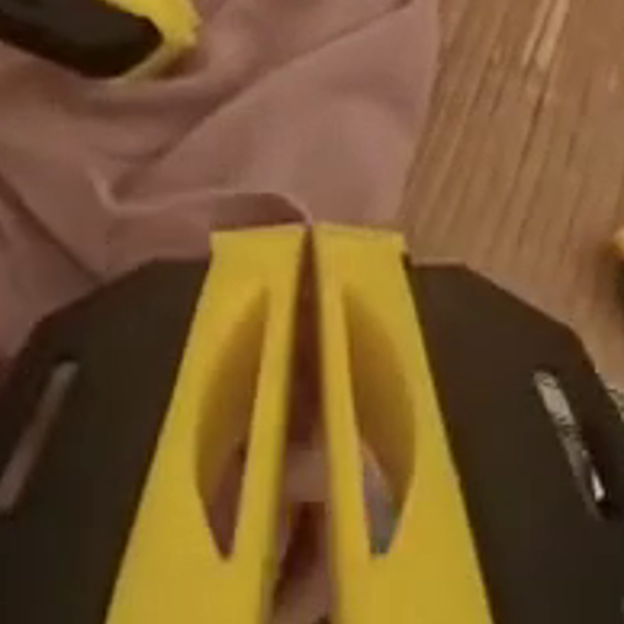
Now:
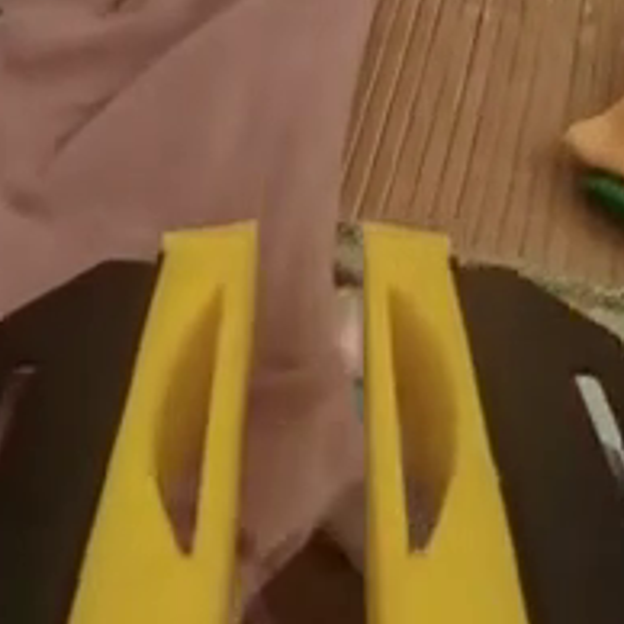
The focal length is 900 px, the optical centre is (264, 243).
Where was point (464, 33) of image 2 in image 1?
[523, 115]
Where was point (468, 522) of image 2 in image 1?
moved
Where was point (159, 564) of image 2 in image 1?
moved
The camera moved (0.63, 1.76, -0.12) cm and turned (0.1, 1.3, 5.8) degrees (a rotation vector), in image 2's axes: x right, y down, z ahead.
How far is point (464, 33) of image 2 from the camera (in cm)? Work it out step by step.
Match in image 1: (523, 115)
Lens distortion: too large to triangulate
Depth: about 25.8 cm
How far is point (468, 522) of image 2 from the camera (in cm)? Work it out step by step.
Match in image 1: it moved, so can't triangulate
Depth: about 7.7 cm
